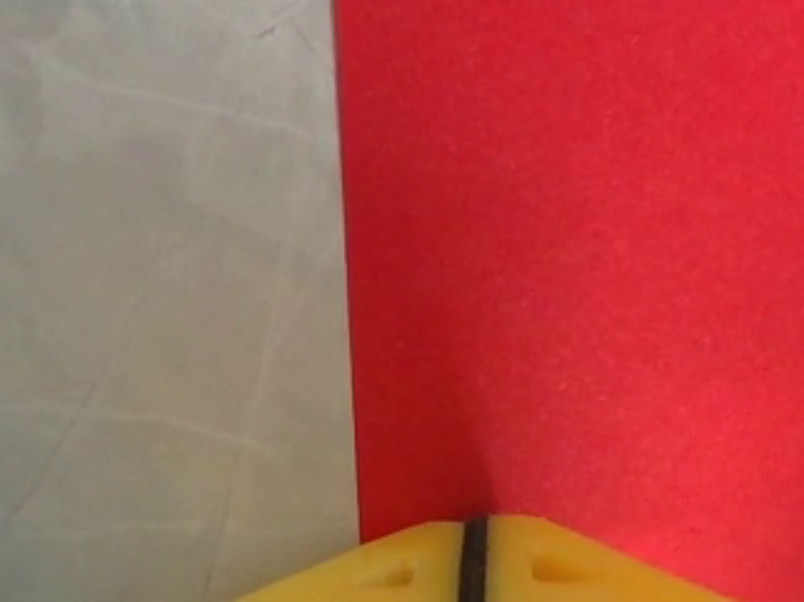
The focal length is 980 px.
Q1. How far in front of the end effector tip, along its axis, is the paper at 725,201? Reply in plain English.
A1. The gripper's remaining advance to be level with the paper at 725,201 is 1.8 cm.

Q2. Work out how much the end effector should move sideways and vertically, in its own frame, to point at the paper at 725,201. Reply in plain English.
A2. Aligning the claw with the paper at 725,201 in the gripper frame takes 2.5 cm right and 3.0 cm up.

